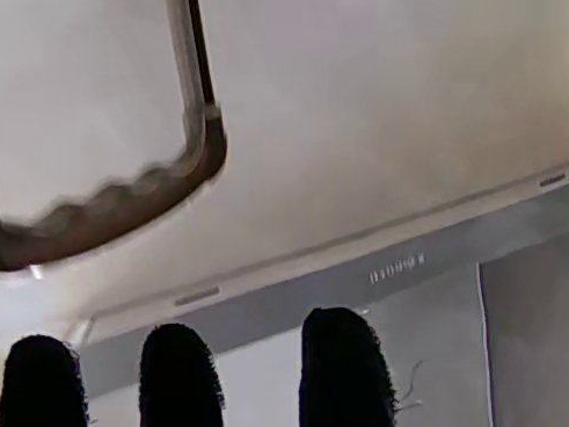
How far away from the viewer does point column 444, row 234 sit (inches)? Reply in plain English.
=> From the lens, point column 444, row 234 is about 22.5 inches away.
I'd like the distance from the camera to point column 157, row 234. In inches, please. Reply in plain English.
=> The distance between the camera and point column 157, row 234 comes out to 17.2 inches.
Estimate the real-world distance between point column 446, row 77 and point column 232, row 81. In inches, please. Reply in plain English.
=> The vector from point column 446, row 77 to point column 232, row 81 has a length of 7.3 inches.
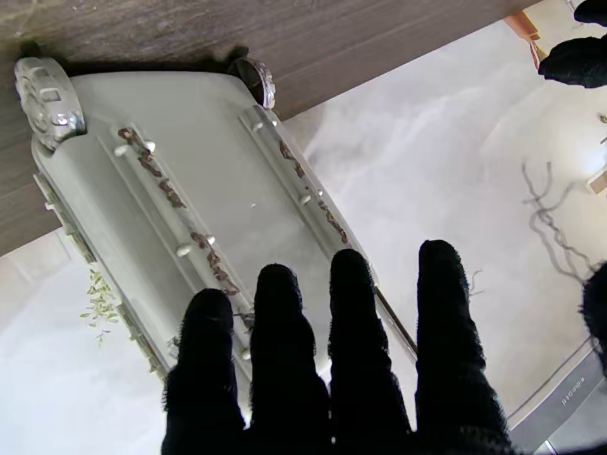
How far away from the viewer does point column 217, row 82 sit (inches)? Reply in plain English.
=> From the lens, point column 217, row 82 is about 12.0 inches away.
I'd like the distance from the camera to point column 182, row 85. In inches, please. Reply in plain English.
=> The distance between the camera and point column 182, row 85 comes out to 11.2 inches.
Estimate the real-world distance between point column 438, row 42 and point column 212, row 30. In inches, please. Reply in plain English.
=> The vector from point column 438, row 42 to point column 212, row 30 has a length of 17.4 inches.
